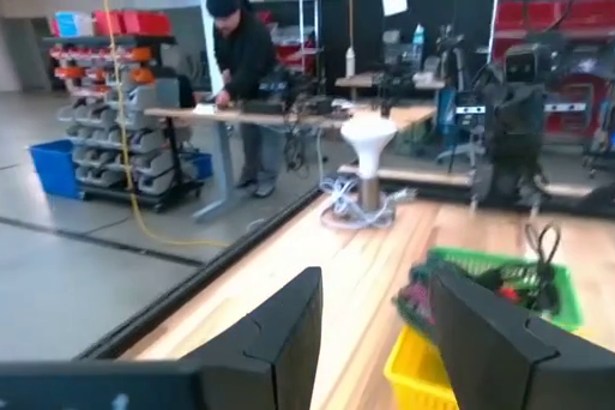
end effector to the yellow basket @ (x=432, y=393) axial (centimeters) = 12.4
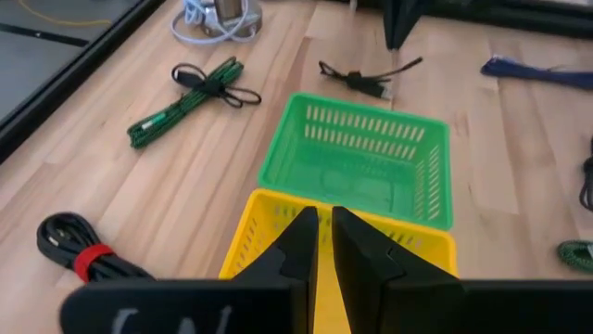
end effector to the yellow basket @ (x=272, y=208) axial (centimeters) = 11.7
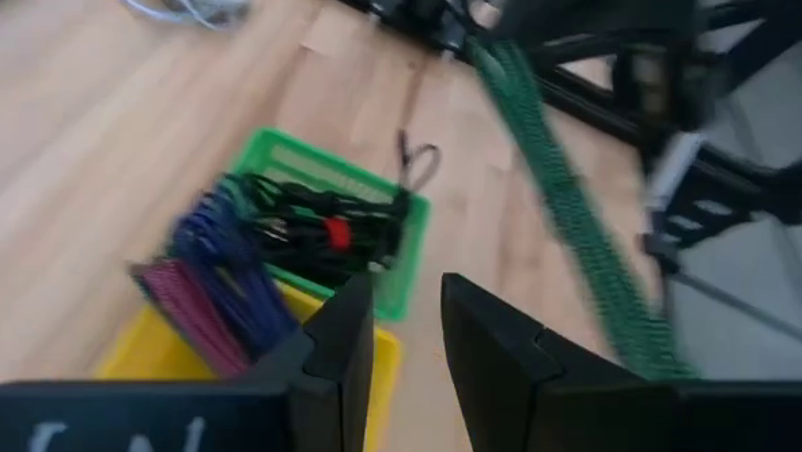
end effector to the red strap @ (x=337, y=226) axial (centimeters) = 21.7
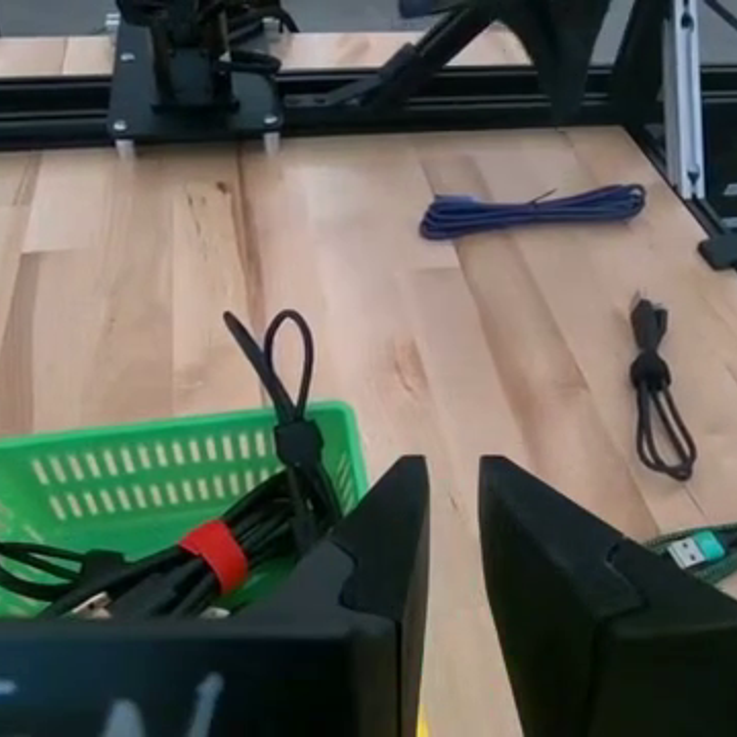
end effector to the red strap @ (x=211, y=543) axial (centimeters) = 12.2
